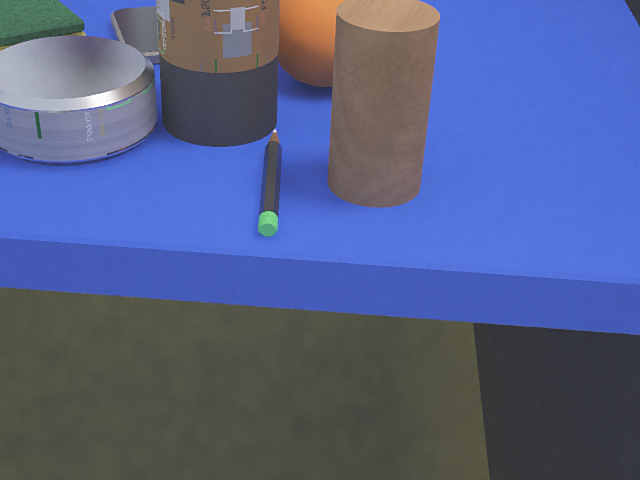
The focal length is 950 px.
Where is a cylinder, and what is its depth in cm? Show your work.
Location: (381, 99)
Edges: (332, 100), (429, 105)
Span in the image = √((429 - 332)² + (105 - 100)²) = 97 px
Actual span ≈ 4.3 cm
Depth = focal length · actual span / span in the image = 950 · 4.3 / 97 = 42.1 cm
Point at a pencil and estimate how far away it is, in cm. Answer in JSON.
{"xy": [270, 187], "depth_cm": 43.1}
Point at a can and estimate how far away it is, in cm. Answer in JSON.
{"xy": [74, 100], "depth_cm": 43.7}
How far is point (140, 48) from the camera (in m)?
0.56
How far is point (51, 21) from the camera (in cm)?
51.4
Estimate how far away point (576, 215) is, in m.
0.44
